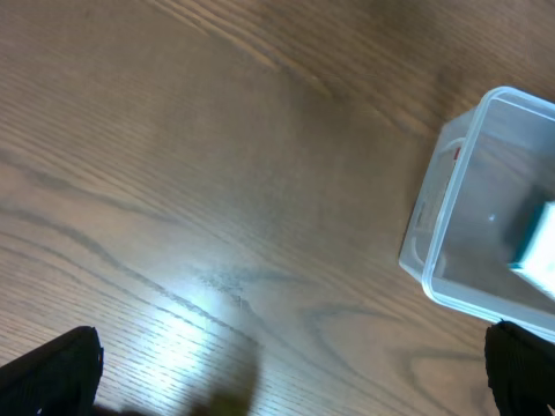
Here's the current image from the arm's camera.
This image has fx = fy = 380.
Query: Suppose you drive the end effector forward by 10 cm. Would you still come up short of the container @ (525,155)? Answer in JSON.
Result: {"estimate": true}
Query: How far sideways must you move the gripper to be aligned with the container? Report lengths in cm. Answer in JSON. Use signs: + is left.
Result: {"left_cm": -24.0}
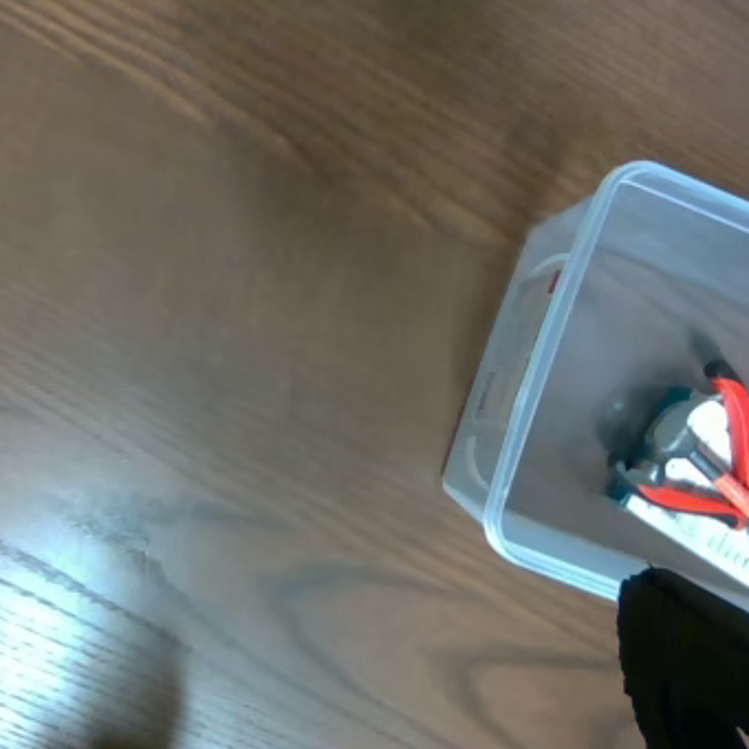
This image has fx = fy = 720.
Query: Suppose you drive the end effector forward by 14 cm. Would you still come up short of the container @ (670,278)? Answer in JSON.
Result: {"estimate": true}
Query: How far sideways must you move the gripper to be aligned with the container? Report lengths in cm. Answer in JSON. Positive means left.
Result: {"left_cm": -22.9}
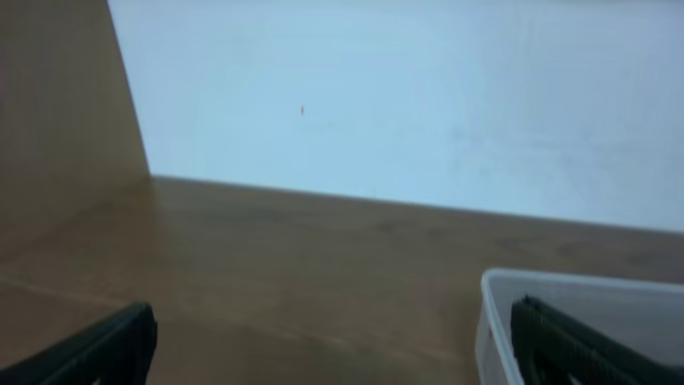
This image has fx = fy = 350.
Query: Suppose you drive the end effector forward by 9 cm. Would you still come up short of the container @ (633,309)? Answer in JSON.
Result: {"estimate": true}
Query: How far sideways must you move the gripper to be aligned with the container? Report lengths in cm. Answer in JSON. Positive means left.
Result: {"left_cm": -28.9}
